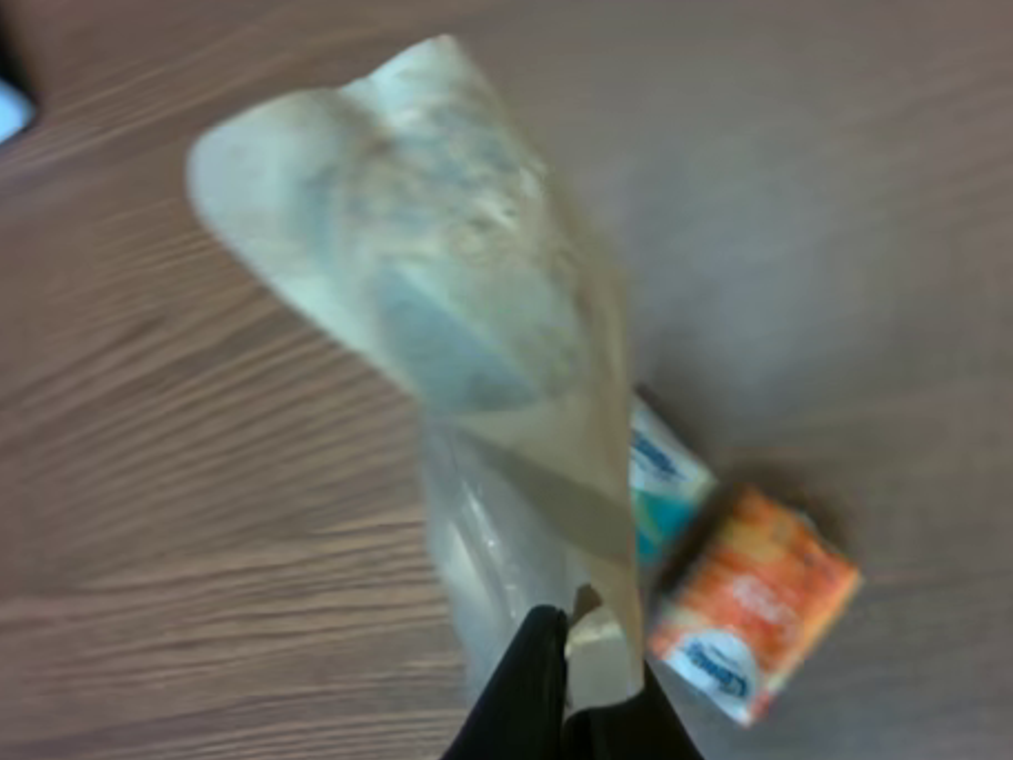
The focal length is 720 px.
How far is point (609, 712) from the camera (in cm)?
6.6
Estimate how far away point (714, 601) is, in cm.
26.5
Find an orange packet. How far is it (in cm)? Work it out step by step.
Pixel: (760, 598)
Edges: (690, 681), (811, 527)
Span in pixels = sqrt((811 - 690)^2 + (681 - 527)^2) = 196 px
Real span: about 7.3 cm
Depth = focal length * real span / span in pixels = 720 * 7.3 / 196 = 26.8 cm
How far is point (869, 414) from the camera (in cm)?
28.2
